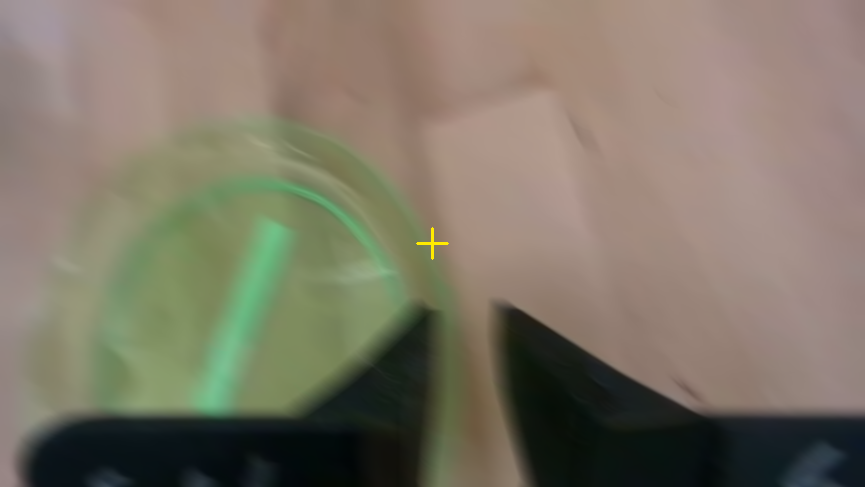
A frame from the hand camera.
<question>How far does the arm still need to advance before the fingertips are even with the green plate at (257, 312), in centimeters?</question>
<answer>Ignoring sideways offset, the green plate at (257, 312) is ahead of the fingertips along the approach axis by 3.6 cm.</answer>
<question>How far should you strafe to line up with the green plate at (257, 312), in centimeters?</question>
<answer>Lining my fingers up with the green plate at (257, 312) takes a sideways move of 6.9 cm to the left.</answer>
